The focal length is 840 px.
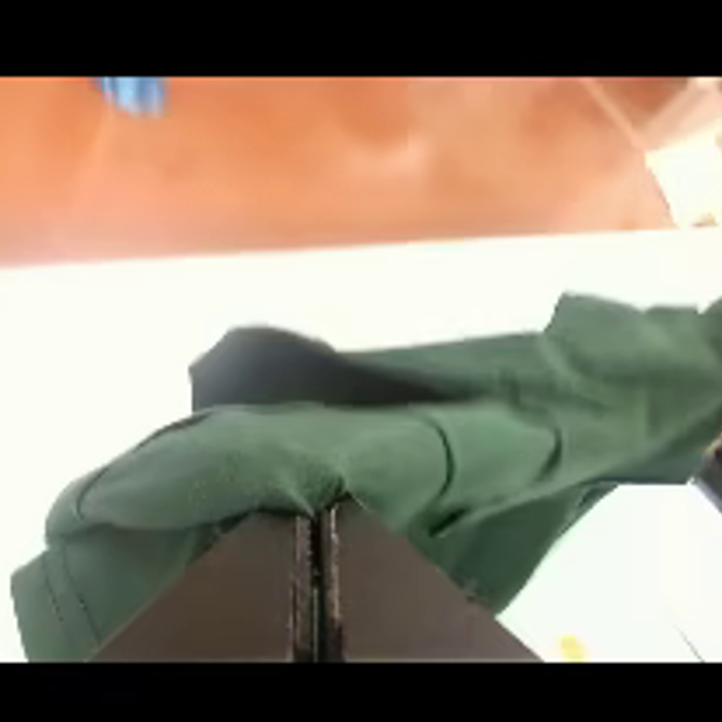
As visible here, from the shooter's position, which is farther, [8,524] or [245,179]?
[245,179]

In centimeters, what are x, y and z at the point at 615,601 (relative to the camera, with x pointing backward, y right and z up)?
(-94.5, 28.5, -27.0)

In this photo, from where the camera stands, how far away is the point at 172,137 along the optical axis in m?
0.971

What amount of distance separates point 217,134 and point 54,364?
0.442m

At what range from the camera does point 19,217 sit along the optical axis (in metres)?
0.763

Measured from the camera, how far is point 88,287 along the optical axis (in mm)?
764

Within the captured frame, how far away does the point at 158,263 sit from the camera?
84.0 centimetres

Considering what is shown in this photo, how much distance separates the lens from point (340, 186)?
1118 mm

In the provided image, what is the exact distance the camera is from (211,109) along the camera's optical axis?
41.31 inches

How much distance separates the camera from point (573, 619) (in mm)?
886

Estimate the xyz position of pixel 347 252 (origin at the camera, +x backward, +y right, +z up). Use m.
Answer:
(-1.037, -0.017, 0.133)

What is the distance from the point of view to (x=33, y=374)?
2.233ft

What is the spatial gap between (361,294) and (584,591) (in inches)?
16.53

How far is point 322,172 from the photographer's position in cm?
111.4

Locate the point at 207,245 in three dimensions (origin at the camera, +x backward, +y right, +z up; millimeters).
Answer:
(-899, -165, 124)

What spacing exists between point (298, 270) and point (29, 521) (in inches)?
17.92

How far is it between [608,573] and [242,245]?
1.839 feet

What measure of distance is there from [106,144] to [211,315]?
0.233 m

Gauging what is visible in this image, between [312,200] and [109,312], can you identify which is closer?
[109,312]

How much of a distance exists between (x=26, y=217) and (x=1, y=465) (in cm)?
26.3
